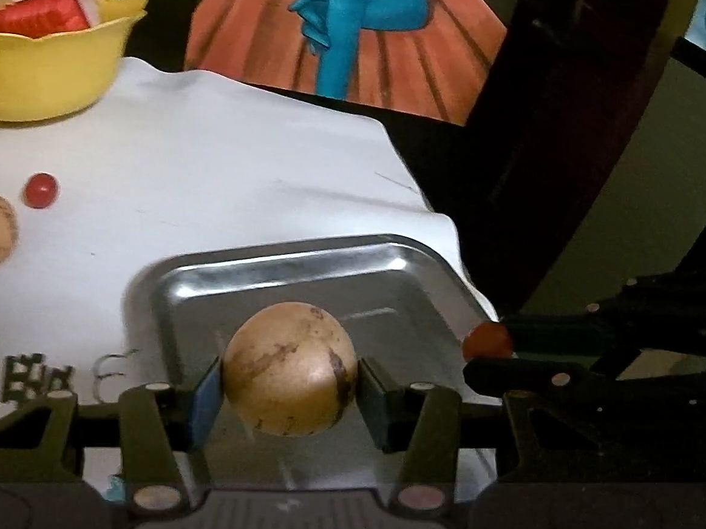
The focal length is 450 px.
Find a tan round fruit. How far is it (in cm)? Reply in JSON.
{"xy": [289, 369], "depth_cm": 13.6}
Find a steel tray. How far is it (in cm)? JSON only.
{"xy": [334, 262], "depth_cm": 28.3}
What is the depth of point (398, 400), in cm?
11.1
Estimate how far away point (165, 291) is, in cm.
23.8
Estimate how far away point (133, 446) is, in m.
0.076
